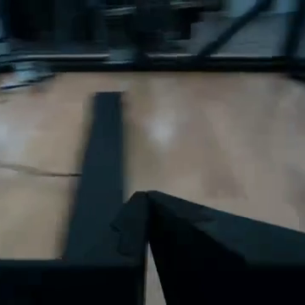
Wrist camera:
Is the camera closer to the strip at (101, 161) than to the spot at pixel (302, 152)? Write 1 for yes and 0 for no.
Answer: 1
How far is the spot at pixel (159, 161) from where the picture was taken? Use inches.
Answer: Around 14.2 in.
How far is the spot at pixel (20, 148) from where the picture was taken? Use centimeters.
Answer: That's 36.8 cm.
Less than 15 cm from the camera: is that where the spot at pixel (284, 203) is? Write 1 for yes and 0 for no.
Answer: 0
